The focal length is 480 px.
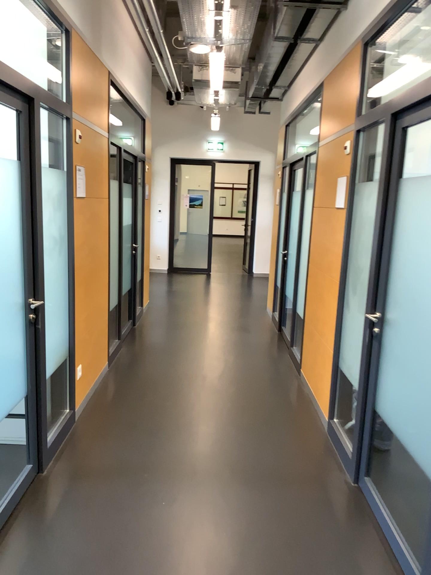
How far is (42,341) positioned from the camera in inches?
107

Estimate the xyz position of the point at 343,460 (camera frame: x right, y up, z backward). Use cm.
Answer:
(80, -111, -296)

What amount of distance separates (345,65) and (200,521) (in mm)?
3041

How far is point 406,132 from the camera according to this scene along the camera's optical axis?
230 centimetres

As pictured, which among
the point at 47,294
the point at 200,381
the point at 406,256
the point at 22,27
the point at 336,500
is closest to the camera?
the point at 406,256

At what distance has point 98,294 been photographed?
387 centimetres

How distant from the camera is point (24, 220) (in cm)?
247

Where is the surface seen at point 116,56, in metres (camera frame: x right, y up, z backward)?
(-0.90, 2.07, -4.39)

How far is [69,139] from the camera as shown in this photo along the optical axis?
3211 mm

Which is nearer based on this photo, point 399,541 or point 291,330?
point 399,541

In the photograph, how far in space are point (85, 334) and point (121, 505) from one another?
5.07ft

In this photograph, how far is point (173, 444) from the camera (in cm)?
310

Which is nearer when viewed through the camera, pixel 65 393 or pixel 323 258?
pixel 65 393

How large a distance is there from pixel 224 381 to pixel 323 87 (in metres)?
2.55

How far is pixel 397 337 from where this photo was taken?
232 centimetres

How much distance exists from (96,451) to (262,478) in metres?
1.04

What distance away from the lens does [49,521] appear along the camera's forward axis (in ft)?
7.64

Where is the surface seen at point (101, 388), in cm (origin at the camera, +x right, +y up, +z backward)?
(-93, -88, -391)

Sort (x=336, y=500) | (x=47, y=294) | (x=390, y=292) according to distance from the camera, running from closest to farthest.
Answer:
(x=390, y=292) < (x=336, y=500) < (x=47, y=294)

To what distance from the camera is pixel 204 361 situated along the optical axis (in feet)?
15.3

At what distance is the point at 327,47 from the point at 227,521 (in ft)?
11.5

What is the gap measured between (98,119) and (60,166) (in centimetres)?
62

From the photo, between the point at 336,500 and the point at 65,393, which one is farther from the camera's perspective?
the point at 65,393
